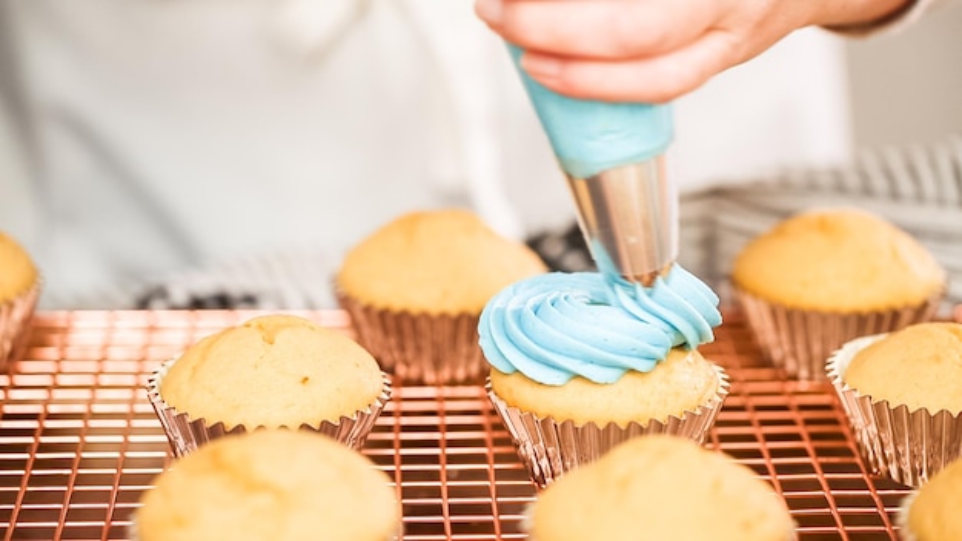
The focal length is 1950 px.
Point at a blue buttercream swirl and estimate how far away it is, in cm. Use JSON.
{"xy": [595, 323], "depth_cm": 58.1}
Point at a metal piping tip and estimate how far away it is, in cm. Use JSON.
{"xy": [629, 220], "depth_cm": 51.8}
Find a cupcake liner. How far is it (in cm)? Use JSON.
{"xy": [209, 431], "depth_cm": 57.3}
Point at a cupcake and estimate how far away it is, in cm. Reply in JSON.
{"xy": [598, 365], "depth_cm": 58.2}
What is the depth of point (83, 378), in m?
0.63
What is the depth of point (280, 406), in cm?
57.6
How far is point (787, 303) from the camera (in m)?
0.68
